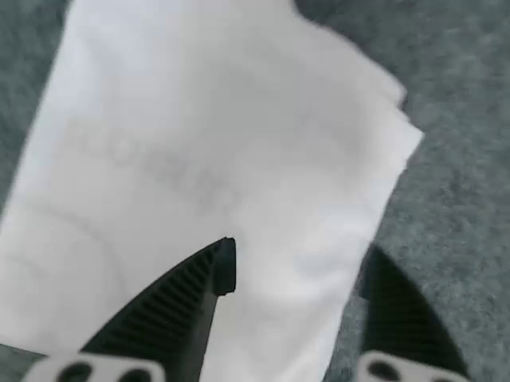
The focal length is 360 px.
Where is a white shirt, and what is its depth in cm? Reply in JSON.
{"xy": [198, 135], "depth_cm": 15.9}
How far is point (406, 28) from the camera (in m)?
0.167
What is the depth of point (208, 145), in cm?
16.0
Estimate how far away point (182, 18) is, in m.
0.150
